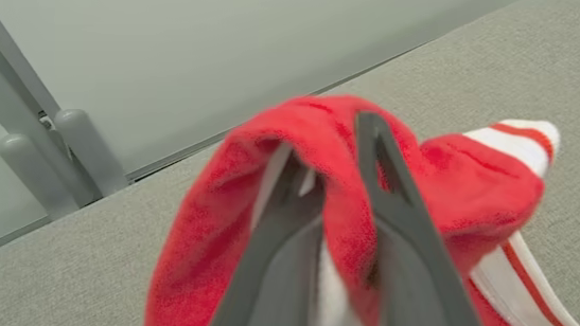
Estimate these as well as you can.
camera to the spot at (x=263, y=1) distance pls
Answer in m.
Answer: 0.661
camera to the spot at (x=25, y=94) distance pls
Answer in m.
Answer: 0.621
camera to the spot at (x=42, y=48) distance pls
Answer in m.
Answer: 0.590
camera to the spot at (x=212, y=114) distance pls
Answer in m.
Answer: 0.774
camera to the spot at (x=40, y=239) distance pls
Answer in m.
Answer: 0.417
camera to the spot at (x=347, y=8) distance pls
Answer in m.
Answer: 0.727
